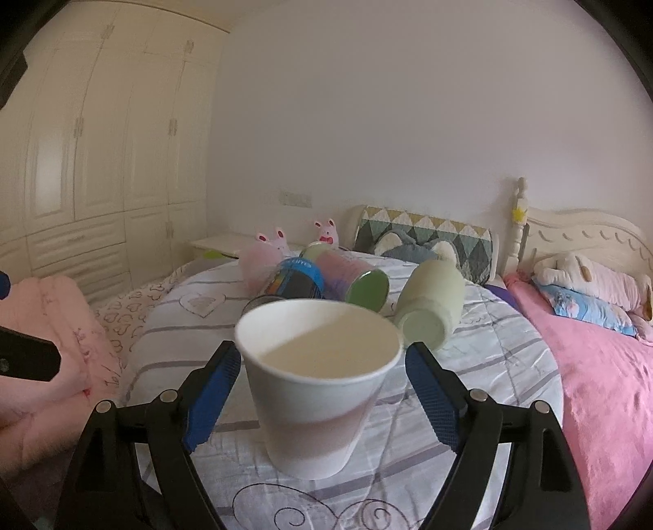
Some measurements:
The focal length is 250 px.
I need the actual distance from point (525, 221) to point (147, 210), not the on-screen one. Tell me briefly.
Just about 237.3 centimetres.
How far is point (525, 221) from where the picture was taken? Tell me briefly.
Approximately 90.7 centimetres.
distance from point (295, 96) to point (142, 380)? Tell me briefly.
177.1 centimetres or so.
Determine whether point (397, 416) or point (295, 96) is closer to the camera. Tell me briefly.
Point (397, 416), I think.
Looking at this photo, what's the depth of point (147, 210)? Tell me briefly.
Roughly 149.3 centimetres from the viewpoint.
